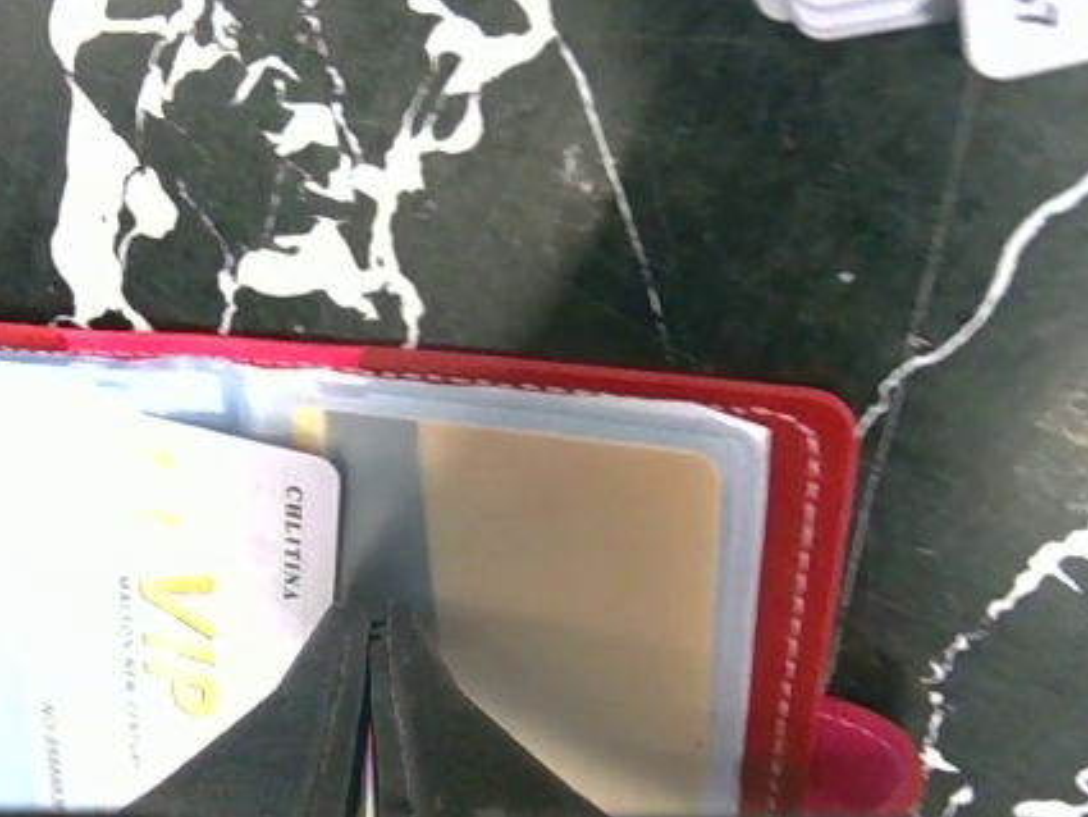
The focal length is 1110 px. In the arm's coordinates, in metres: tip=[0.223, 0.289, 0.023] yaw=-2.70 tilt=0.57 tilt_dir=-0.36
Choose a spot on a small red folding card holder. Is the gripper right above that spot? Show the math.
Small red folding card holder: at (828, 756)
Where the gripper would land: (388, 594)
Gap right in the image ≈ 0.060 m
Gap up in the image ≈ -0.009 m
Image right, in the arm's axes = (cos(yaw), sin(yaw)) = (cos(-2.70), sin(-2.70)) = (-0.904, -0.427)
Image up, in the arm's axes = (-sin(yaw), cos(yaw)) = (0.427, -0.904)
Move = gap right × image right + gap up × image up = 0.060 × (-0.904, -0.427) + (-0.009) × (0.427, -0.904) = (-0.058, -0.017) m
Goal = tip + move = (0.223, 0.289) + (-0.058, -0.017) = (0.165, 0.272) m
Distance to move = √((-0.058)² + (-0.017)²) = 0.060 m
Lined up (within 0.02 m)? 0.060 ≥ 0.02, so no
